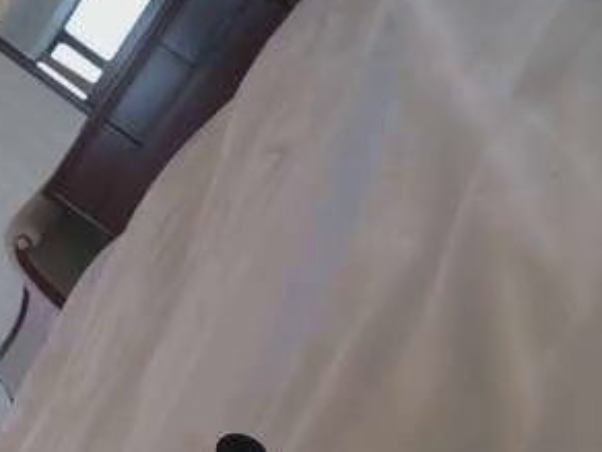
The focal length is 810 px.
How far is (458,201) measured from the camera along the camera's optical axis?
1.097 feet

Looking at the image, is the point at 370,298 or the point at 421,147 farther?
the point at 421,147

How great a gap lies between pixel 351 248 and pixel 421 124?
0.08 metres

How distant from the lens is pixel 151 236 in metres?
0.99

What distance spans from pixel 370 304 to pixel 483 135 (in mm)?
83

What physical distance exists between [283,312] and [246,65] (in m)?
2.58

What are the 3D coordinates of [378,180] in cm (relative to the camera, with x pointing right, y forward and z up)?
(3.9, 43.2, 2.2)

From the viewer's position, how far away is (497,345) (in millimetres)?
242

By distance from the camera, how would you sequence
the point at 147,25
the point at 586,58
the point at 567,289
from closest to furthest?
1. the point at 567,289
2. the point at 586,58
3. the point at 147,25

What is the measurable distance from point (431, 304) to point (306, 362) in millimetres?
79

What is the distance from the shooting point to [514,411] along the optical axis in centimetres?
21.5

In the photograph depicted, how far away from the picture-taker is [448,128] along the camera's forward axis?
0.40 metres

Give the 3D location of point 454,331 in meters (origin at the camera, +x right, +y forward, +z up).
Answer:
(0.049, 0.268, -0.035)

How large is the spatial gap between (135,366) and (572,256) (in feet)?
1.40

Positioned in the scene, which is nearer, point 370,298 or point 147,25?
point 370,298

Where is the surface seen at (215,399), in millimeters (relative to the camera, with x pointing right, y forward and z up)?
(-43, 402, -88)

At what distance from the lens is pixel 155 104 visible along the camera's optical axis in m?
2.96

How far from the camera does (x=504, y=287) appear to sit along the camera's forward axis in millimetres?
260

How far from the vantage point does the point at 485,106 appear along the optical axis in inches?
14.50

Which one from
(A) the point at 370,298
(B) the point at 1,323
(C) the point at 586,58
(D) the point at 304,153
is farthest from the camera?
(B) the point at 1,323

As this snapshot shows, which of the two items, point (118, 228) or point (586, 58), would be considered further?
point (118, 228)

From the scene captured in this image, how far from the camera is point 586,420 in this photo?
0.19 meters

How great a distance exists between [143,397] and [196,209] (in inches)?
14.08
